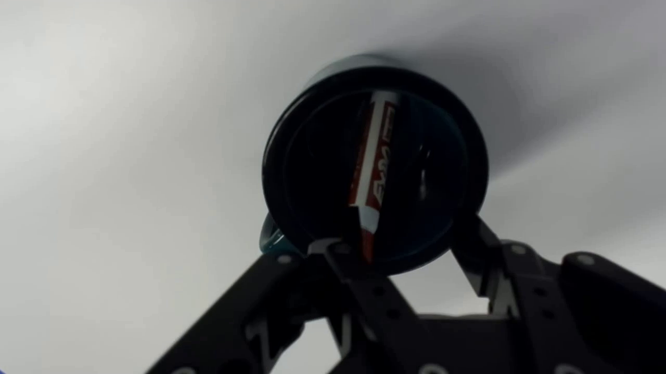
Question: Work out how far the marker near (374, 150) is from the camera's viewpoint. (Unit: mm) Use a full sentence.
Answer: Seen from the camera, the marker near (374, 150) lies at a depth of 186mm.

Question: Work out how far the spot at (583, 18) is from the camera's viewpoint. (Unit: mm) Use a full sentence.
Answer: Seen from the camera, the spot at (583, 18) lies at a depth of 230mm.

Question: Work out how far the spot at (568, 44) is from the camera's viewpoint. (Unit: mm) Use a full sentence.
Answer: Seen from the camera, the spot at (568, 44) lies at a depth of 236mm.

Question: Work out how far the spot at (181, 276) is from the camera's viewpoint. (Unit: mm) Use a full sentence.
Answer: Seen from the camera, the spot at (181, 276) lies at a depth of 309mm.

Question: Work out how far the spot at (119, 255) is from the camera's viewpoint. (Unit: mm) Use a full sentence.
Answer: Seen from the camera, the spot at (119, 255) lies at a depth of 299mm.

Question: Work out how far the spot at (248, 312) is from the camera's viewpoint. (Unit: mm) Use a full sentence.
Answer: Seen from the camera, the spot at (248, 312) lies at a depth of 95mm.

